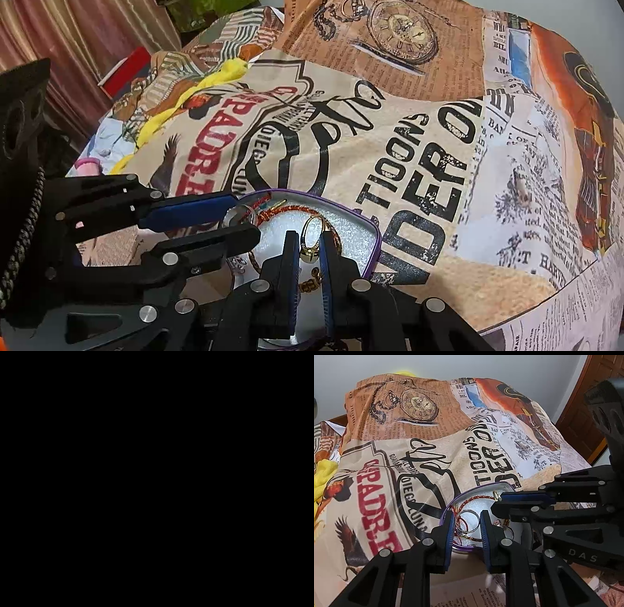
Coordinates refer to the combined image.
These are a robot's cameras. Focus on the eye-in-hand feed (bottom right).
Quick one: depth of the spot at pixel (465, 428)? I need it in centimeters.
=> The camera is separated from the spot at pixel (465, 428) by 36.4 cm.
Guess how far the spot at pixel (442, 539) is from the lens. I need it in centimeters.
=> Relative to the camera, the spot at pixel (442, 539) sits at a depth of 8.4 cm.
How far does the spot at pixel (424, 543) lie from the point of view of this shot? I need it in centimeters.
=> The spot at pixel (424, 543) sits 7.7 cm from the camera.
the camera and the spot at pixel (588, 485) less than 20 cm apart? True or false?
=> true
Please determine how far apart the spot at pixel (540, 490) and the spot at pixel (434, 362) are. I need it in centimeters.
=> As the crow flies, the spot at pixel (540, 490) to the spot at pixel (434, 362) is 125.5 cm.
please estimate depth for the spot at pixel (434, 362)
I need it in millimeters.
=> The camera is separated from the spot at pixel (434, 362) by 841 mm.
